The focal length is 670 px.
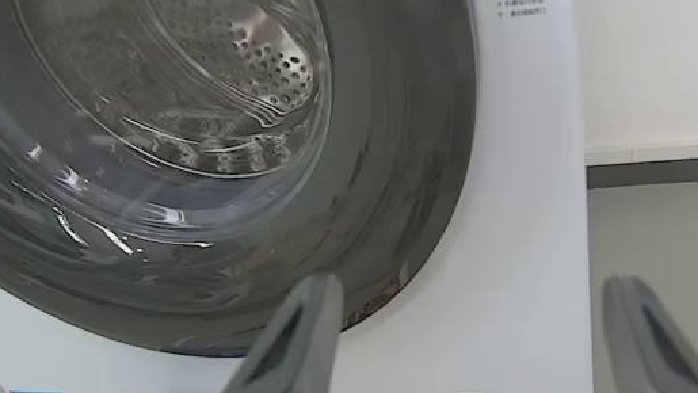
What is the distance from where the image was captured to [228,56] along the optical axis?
20.40 inches

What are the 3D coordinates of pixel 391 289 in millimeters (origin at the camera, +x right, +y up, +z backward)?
(30, -67, -485)

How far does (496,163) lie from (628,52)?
63.4 cm

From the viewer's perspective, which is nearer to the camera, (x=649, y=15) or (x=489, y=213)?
(x=489, y=213)

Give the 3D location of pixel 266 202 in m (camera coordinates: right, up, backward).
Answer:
(-0.063, -0.005, -0.537)

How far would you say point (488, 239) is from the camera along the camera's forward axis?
0.492 meters

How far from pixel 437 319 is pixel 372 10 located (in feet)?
0.864

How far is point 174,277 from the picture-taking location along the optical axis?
559 millimetres

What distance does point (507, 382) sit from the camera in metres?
0.569

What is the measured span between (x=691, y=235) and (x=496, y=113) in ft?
2.121

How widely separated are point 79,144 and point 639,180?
0.845m

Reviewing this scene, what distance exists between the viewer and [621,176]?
107.3 centimetres

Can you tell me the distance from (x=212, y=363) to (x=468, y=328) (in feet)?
0.823

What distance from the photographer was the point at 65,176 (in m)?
0.597

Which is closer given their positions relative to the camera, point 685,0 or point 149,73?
point 149,73

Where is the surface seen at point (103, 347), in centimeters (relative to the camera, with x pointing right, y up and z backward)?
(-23.1, -14.5, -66.7)

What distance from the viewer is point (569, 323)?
51.7 centimetres

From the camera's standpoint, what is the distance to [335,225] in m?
0.484

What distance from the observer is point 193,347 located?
578 millimetres

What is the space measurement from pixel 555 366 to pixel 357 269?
20.1 centimetres
